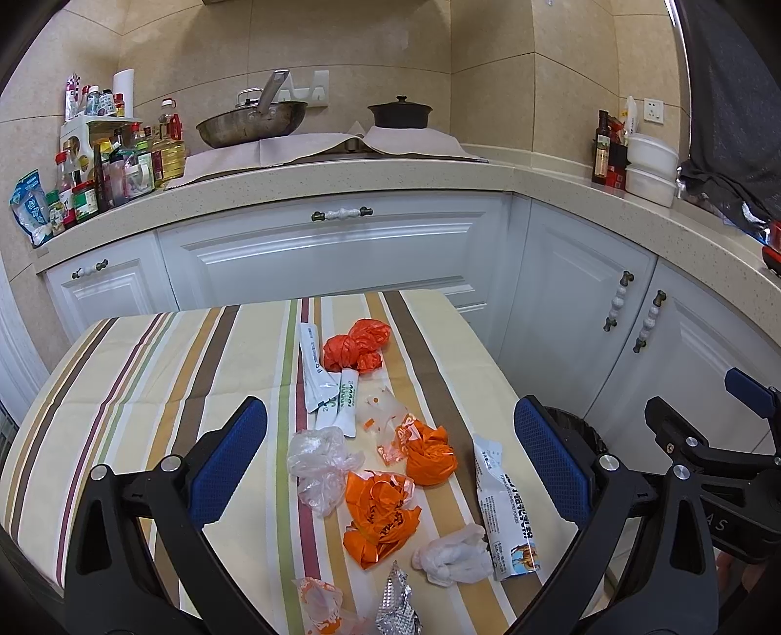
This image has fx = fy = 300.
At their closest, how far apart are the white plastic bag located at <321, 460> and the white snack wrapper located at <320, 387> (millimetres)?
53
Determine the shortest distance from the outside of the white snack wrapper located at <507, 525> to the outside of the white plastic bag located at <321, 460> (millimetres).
96
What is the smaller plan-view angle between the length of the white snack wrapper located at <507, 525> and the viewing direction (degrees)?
8
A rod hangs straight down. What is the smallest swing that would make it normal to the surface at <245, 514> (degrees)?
0
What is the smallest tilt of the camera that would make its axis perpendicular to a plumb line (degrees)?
33
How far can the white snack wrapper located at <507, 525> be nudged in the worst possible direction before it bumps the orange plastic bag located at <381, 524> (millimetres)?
52
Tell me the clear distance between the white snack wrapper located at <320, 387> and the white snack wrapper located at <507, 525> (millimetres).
144
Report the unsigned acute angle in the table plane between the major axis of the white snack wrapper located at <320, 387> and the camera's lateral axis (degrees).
76
